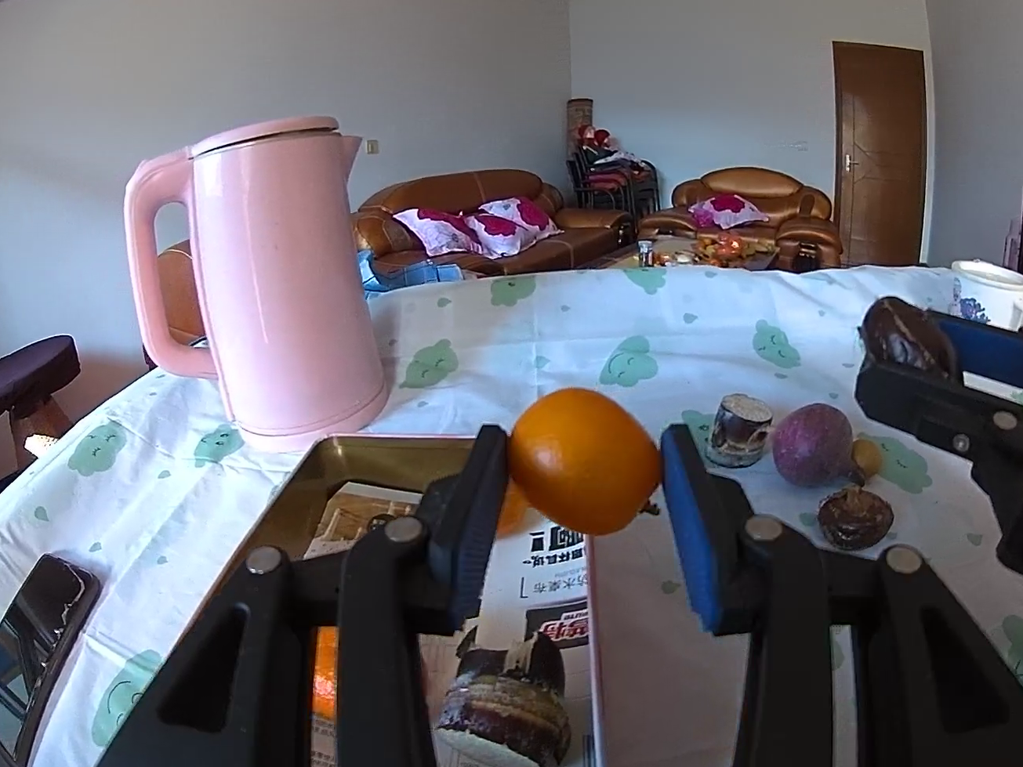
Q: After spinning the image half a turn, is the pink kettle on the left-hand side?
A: No
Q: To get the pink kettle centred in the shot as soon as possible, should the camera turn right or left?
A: Left
